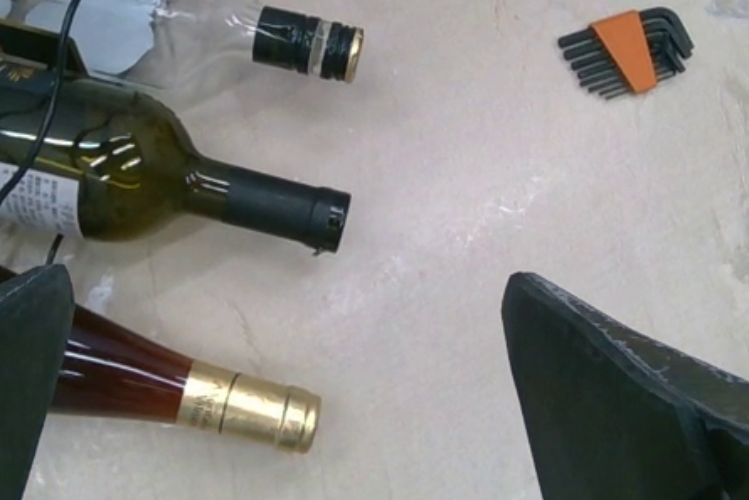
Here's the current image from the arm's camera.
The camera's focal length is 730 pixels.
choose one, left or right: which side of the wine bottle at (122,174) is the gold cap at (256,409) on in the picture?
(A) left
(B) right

B

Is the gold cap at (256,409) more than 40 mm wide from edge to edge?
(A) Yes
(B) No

B

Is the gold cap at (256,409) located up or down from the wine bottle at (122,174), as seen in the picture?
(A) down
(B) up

A

